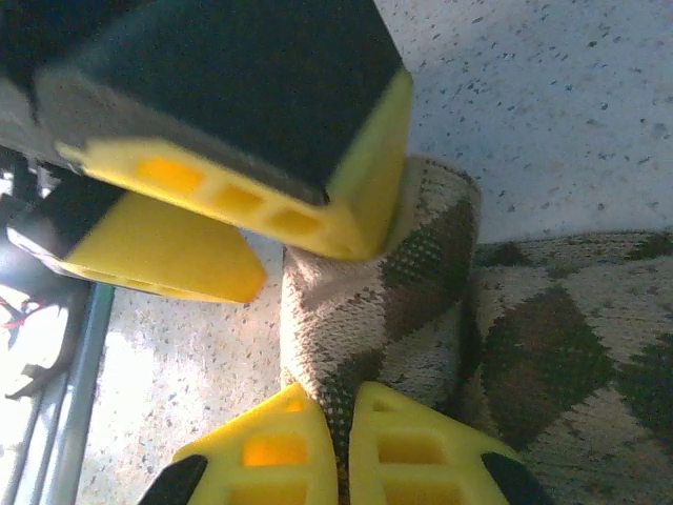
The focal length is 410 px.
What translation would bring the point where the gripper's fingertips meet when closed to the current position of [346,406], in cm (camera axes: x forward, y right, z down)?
(-1.4, 0.0, -0.6)

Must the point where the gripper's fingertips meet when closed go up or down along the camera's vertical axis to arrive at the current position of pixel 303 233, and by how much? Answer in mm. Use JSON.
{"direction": "up", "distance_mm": 39}

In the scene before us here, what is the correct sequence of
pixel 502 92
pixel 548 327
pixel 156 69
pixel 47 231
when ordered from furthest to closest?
pixel 502 92, pixel 47 231, pixel 548 327, pixel 156 69

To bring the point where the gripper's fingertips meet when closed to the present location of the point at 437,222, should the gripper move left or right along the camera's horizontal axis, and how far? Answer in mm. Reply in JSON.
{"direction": "right", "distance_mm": 19}

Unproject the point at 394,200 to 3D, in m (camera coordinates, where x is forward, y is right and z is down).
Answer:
(0.084, 0.011, -0.011)

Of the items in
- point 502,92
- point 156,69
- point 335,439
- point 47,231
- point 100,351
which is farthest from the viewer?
point 100,351

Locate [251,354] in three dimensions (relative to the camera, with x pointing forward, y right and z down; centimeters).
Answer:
(16.4, -3.4, 3.9)

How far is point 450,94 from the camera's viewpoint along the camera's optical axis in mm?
161

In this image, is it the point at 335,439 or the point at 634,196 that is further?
the point at 634,196

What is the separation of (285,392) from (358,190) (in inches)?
1.80

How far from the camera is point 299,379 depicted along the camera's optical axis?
85 mm

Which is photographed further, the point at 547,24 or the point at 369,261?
the point at 547,24

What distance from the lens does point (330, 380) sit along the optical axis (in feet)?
0.27

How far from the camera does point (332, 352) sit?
8.5cm

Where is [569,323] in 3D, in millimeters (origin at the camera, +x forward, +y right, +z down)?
(90, 51, 15)

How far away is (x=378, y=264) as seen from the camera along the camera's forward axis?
0.08 metres

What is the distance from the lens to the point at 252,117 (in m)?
0.05

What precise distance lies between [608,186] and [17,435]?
344 mm

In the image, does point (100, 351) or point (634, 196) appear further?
point (100, 351)

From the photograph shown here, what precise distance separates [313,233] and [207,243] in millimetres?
87

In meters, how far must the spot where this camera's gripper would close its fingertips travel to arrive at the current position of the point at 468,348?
0.04

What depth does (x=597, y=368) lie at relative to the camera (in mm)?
84

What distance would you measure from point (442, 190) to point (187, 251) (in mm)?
95

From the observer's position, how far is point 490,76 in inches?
6.02

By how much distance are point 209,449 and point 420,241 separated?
0.177ft

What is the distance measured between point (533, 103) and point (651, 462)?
0.11m

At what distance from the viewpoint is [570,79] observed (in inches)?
5.17
